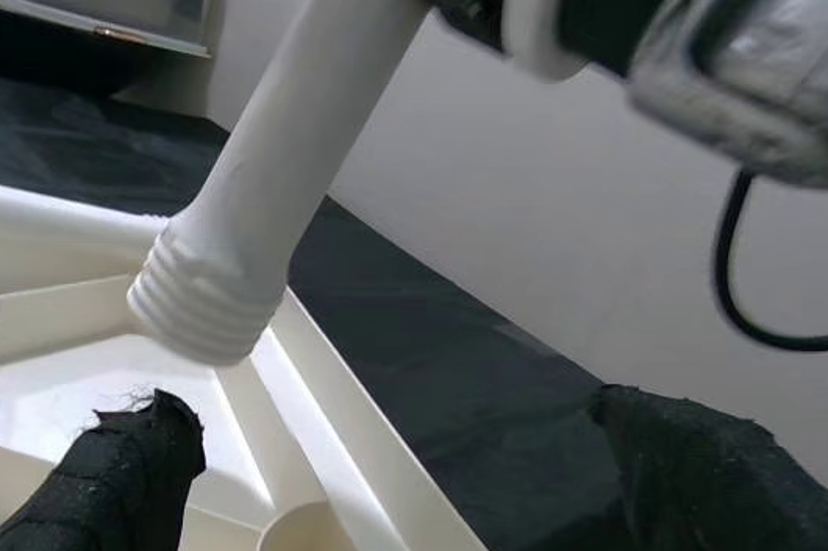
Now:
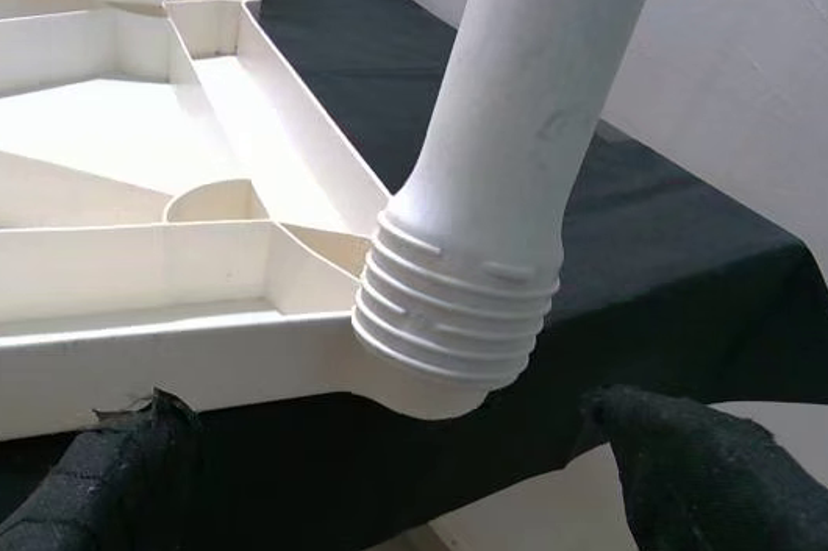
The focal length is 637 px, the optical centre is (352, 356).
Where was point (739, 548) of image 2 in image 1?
on the gripper
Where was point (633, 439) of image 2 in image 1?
on the gripper
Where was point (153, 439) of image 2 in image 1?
on the gripper
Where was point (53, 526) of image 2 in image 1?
on the gripper
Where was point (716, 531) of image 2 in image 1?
on the gripper
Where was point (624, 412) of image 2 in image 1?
on the gripper
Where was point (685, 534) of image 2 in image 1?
on the gripper
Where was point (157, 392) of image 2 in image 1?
on the gripper
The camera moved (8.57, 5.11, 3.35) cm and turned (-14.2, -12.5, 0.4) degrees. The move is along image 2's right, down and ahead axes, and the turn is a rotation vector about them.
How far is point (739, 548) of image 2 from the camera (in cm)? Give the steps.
Same point in image 1: it moves with the camera, so can't triangulate
Depth ≈ 7.0 cm
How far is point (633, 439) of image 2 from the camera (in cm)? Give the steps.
Same point in image 1: it moves with the camera, so can't triangulate
Depth ≈ 9.3 cm
